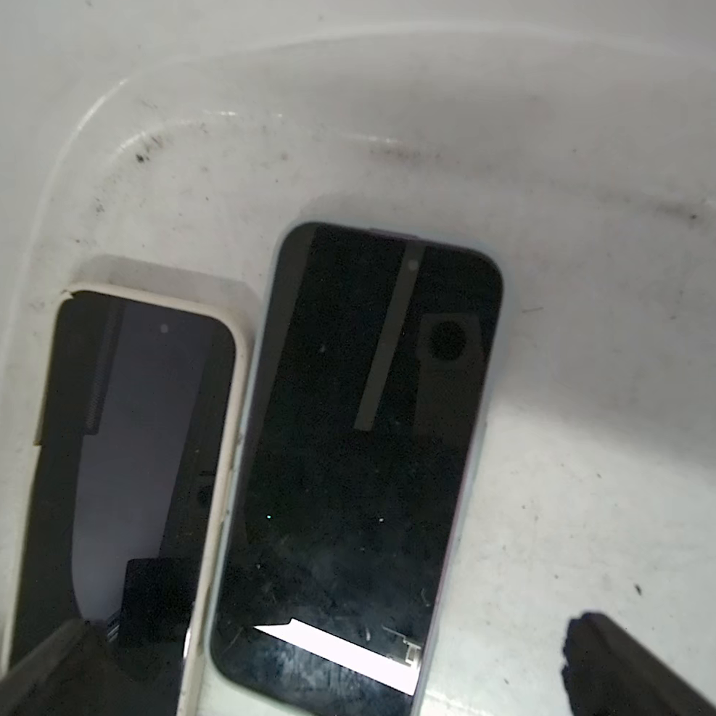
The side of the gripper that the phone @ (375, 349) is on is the right.
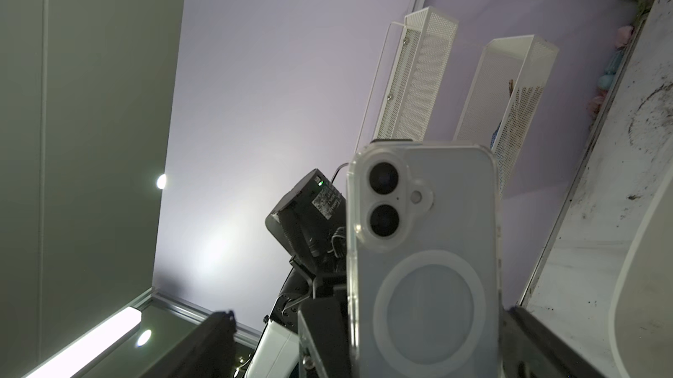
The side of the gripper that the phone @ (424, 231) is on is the right.
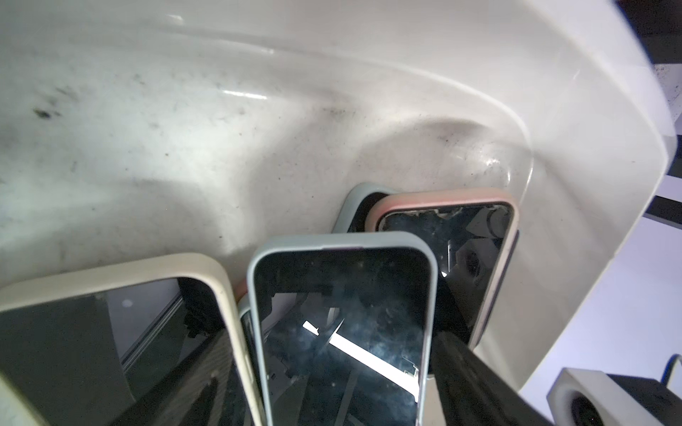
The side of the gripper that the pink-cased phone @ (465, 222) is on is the right.
